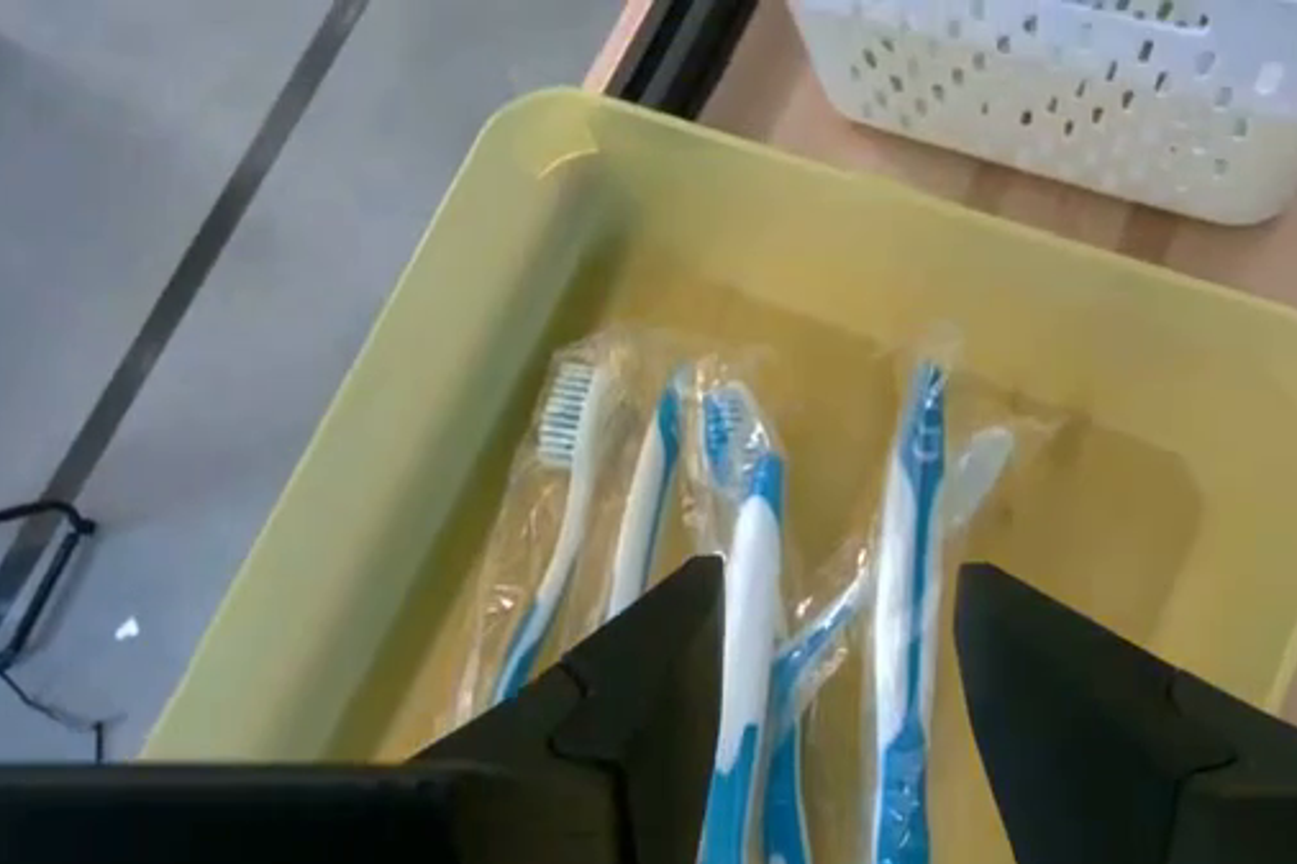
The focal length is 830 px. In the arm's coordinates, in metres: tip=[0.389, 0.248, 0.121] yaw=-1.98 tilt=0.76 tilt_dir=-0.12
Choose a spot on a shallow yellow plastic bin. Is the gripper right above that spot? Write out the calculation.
Shallow yellow plastic bin: at (406, 385)
Where the gripper would land: (903, 677)
Offset right in the image ≈ -0.112 m
Offset up in the image ≈ 0.068 m
Image right, in the arm's axes = (cos(yaw), sin(yaw)) = (cos(-1.98), sin(-1.98)) = (-0.398, -0.917)
Image up, in the arm's axes = (-sin(yaw), cos(yaw)) = (0.917, -0.398)
Move = offset right * image right + offset up * image up = -0.112 * (-0.398, -0.917) + 0.068 * (0.917, -0.398) = (0.107, 0.076) m
Goal = tip + move = (0.389, 0.248) + (0.107, 0.076) = (0.496, 0.324) m
Length of the move = sqrt(0.107^2 + 0.076^2) = 0.131 m
Lined up (within 0.02 m)? 0.131 >= 0.02, so no
